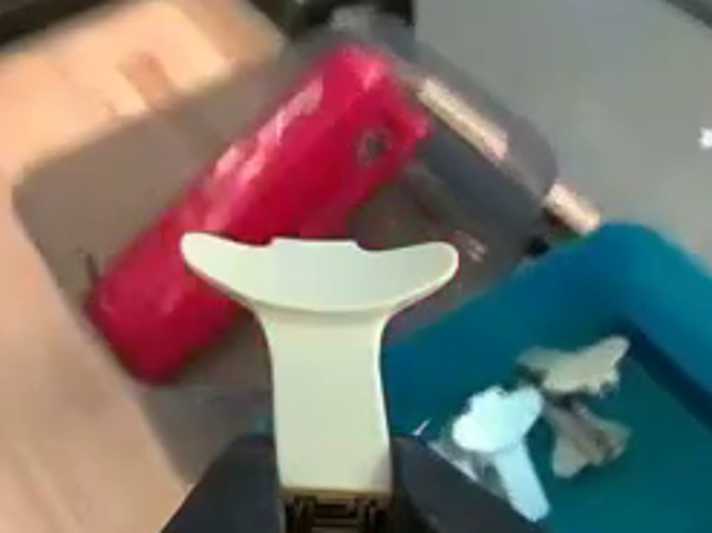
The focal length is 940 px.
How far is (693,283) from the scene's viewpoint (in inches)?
14.73

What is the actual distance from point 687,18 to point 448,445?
6.274 feet

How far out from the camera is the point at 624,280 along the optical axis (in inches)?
15.69

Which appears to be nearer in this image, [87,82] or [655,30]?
[87,82]

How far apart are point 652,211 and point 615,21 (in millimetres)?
553

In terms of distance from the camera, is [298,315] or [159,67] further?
[159,67]

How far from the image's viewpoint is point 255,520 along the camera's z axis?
80 mm

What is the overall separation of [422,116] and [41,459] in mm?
233

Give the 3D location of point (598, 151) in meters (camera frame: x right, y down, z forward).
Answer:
(0.436, -0.209, 1.781)

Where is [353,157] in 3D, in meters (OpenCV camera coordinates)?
(-0.003, -0.048, 0.417)

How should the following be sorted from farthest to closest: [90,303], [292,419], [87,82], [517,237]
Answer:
[87,82] → [517,237] → [90,303] → [292,419]

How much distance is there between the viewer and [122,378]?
41.0cm

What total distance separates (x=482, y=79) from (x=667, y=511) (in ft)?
5.318

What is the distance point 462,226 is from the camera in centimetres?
45.2

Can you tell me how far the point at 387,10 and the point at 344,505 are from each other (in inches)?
19.45

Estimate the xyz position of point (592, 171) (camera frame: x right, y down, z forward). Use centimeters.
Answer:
(41.8, -16.9, 174.7)

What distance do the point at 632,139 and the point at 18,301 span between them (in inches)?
60.64

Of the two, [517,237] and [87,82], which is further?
[87,82]

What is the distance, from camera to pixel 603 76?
192.4 cm

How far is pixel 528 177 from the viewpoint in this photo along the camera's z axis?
0.401m

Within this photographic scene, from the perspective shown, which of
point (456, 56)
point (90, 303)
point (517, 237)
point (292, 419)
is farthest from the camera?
point (456, 56)

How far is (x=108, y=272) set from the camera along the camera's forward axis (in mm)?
385

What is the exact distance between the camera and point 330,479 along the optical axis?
9.7 centimetres
